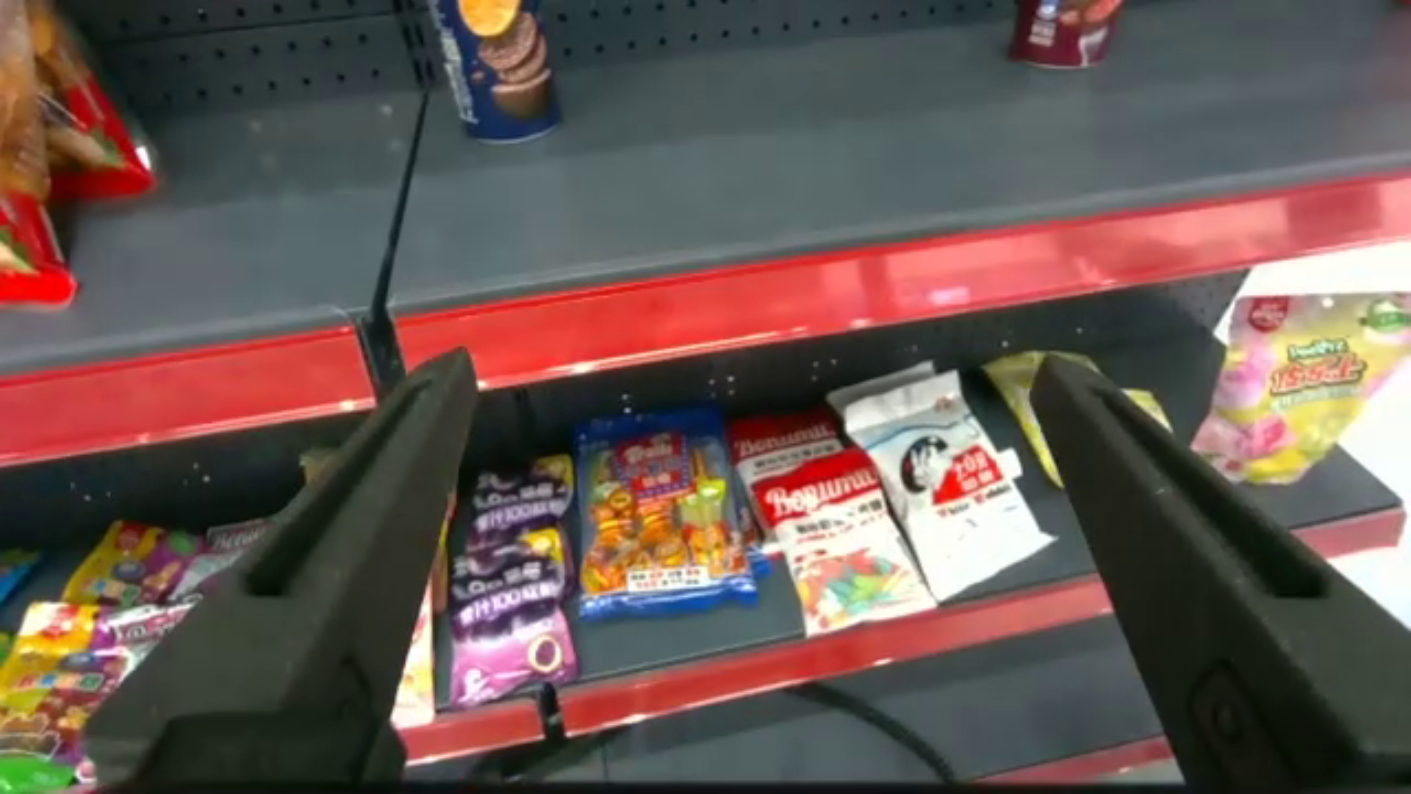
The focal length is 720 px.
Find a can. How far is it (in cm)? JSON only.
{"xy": [481, 80], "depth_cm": 44.0}
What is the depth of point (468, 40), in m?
0.424
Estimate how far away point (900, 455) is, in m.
0.739
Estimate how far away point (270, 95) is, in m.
0.539
